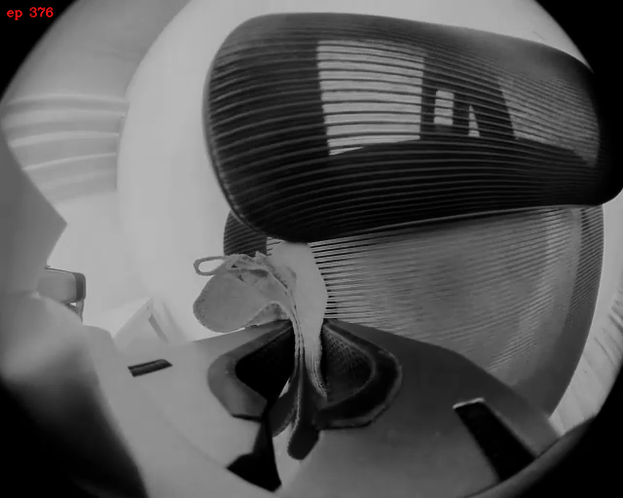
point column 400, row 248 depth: 98 millimeters
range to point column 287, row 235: 81 millimeters
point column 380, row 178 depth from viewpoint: 61 millimeters
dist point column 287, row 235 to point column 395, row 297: 94 millimeters
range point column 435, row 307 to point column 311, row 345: 99 millimeters
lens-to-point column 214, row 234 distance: 281 millimeters
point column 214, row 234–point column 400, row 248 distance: 328 millimeters
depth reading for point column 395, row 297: 103 millimeters
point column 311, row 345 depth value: 89 millimeters
